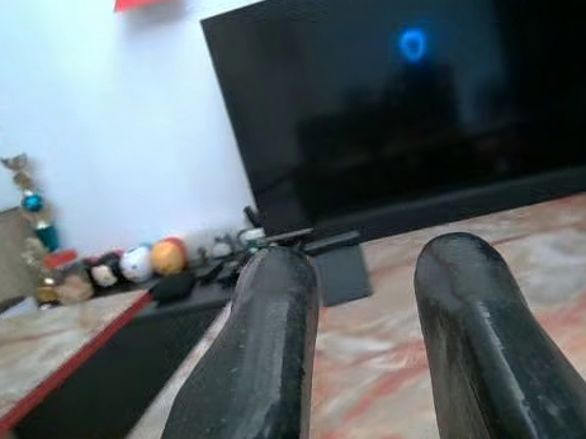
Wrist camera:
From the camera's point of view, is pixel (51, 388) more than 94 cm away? no
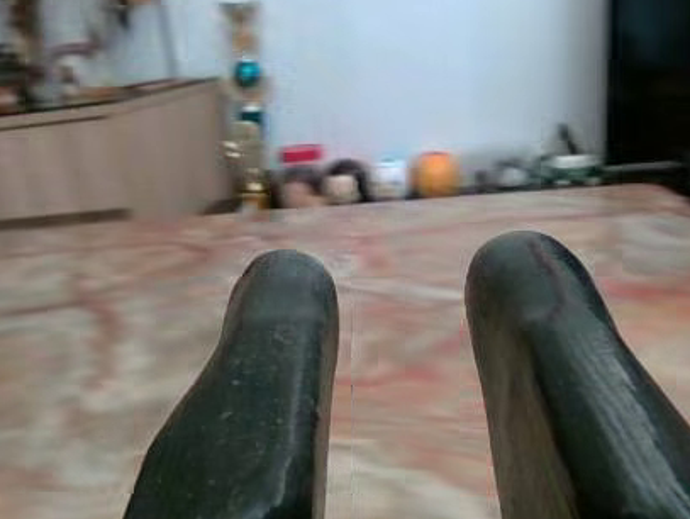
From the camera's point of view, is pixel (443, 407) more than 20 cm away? yes
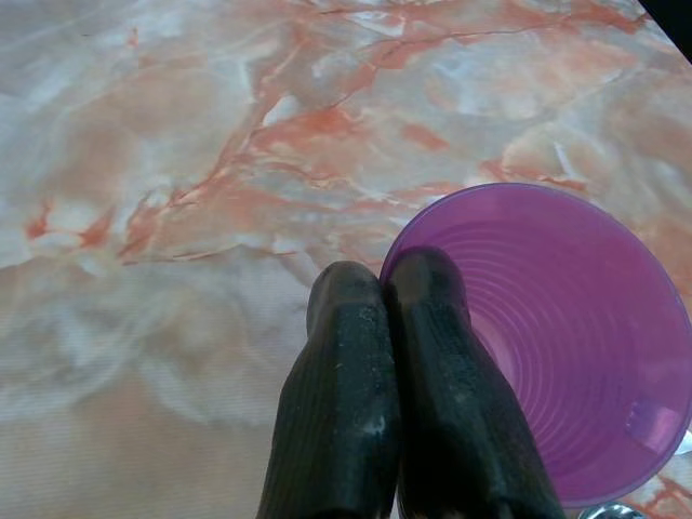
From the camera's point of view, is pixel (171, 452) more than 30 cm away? no
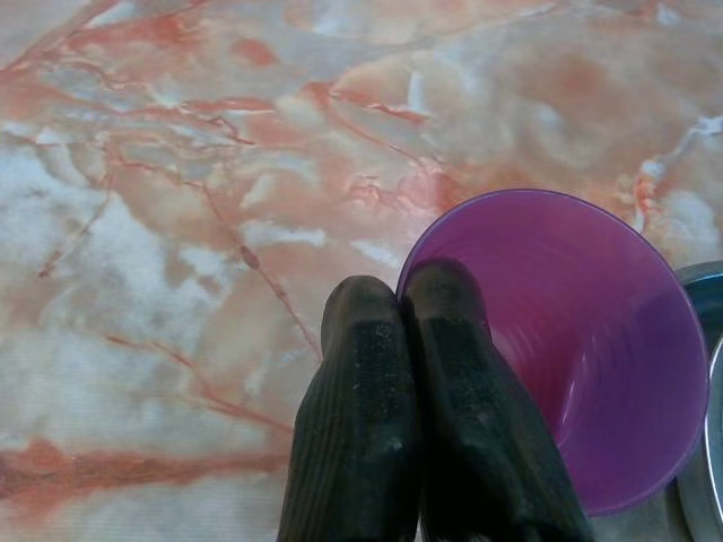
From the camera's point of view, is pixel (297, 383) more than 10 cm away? yes
